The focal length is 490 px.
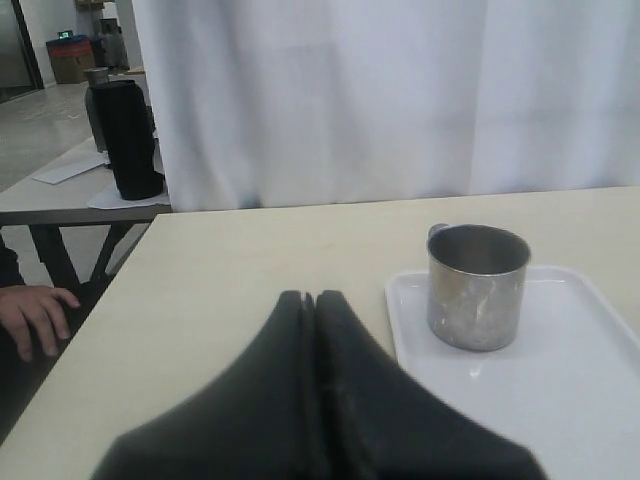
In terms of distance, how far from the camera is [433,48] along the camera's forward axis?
24.61 inches

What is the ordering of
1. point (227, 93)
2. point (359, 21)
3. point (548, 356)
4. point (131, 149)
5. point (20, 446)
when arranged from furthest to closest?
point (131, 149) → point (227, 93) → point (359, 21) → point (548, 356) → point (20, 446)

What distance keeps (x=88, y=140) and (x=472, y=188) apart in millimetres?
986

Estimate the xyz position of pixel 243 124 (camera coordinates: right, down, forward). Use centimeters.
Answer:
(-10.3, -13.0, 68.4)

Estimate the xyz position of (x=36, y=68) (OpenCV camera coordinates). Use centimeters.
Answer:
(-249.0, -132.3, 440.6)

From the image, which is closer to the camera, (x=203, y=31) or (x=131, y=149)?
(x=203, y=31)

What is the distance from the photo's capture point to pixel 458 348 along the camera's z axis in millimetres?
436

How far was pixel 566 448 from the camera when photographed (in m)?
0.338

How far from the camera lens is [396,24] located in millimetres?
611

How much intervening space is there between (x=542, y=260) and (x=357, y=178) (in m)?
0.278

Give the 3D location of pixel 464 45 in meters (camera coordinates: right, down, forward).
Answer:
(0.185, -0.217, 0.623)

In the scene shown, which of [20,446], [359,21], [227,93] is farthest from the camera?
[227,93]

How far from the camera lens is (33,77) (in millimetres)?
4420

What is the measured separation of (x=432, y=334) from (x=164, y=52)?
1.564 ft

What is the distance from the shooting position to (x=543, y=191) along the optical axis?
2.381ft

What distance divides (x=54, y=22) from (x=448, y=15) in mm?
4781

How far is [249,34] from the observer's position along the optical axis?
62.2cm

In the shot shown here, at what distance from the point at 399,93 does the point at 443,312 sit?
1.097 ft

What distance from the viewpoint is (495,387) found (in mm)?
392

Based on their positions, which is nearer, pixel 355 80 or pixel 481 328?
pixel 481 328

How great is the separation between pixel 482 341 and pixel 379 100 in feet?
1.181

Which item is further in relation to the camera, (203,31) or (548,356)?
(203,31)

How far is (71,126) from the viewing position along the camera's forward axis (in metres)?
3.791
